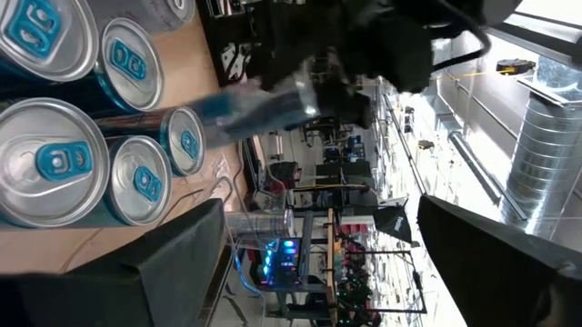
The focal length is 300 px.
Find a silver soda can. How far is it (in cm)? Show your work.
Position in the image: (134, 204)
Endpoints: (120, 137), (123, 225)
Size in the image = sqrt((123 - 120)^2 + (225 - 137)^2) = 88 px
Real size: about 4.7 cm
Distance from the camera = focal length * real size / size in the image = 300 * 4.7 / 88 = 16.0 cm
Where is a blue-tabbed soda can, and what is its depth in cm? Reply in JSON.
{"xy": [49, 35], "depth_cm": 12.1}
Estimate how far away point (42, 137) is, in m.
0.116
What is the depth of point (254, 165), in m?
0.749
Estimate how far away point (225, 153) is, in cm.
61.9
